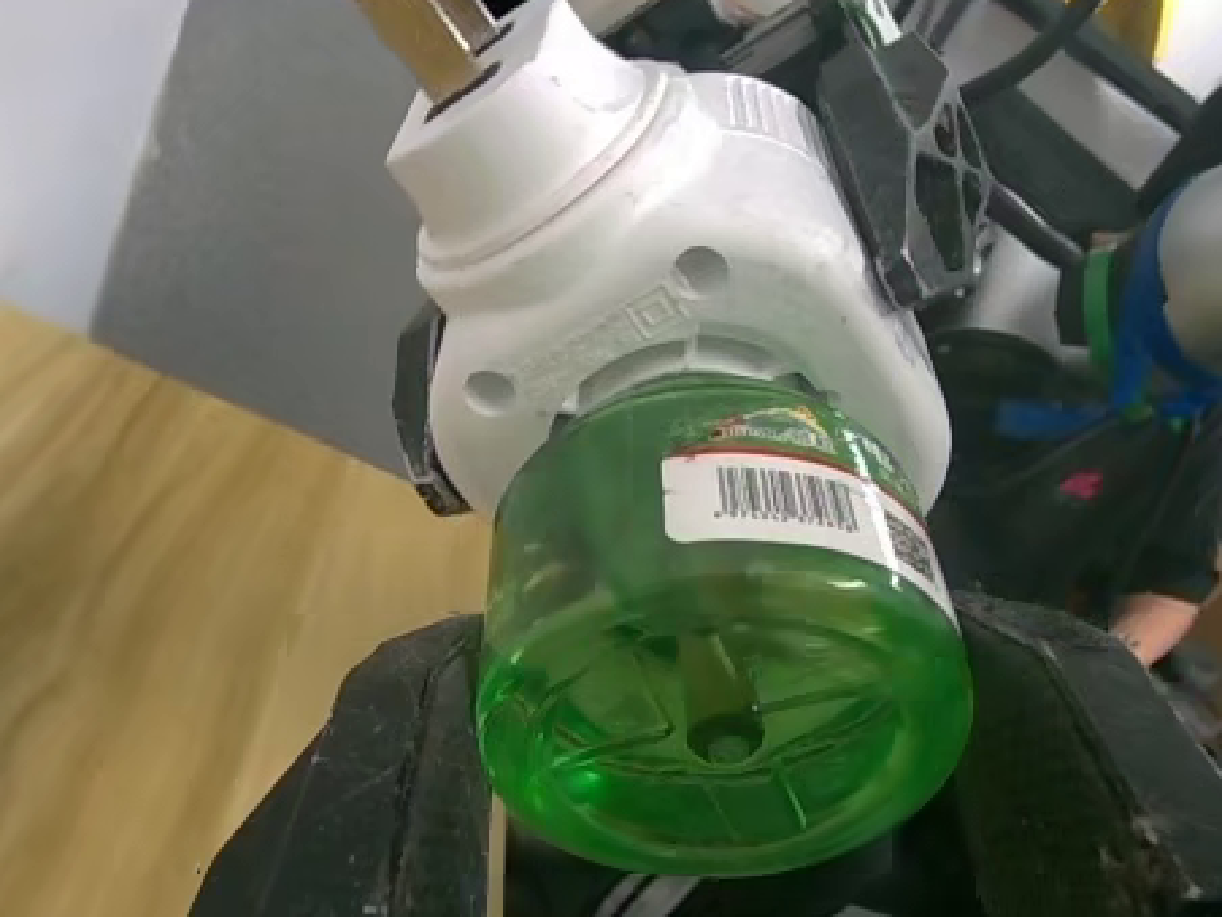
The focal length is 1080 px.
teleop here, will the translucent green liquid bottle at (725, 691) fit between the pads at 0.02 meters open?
nope
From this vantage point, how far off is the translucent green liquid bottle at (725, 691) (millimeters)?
91 millimeters
